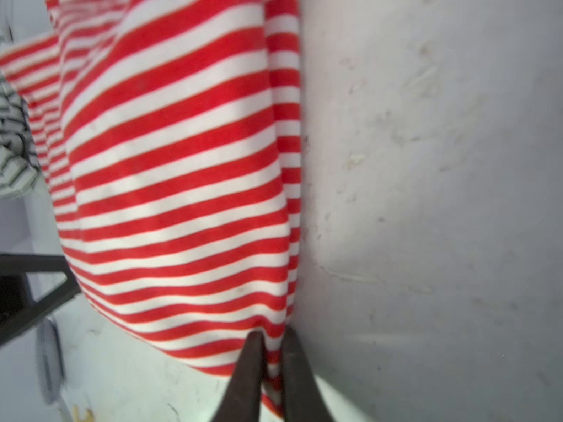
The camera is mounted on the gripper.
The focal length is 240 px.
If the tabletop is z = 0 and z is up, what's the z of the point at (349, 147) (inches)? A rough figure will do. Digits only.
0
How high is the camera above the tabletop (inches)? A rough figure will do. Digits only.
3
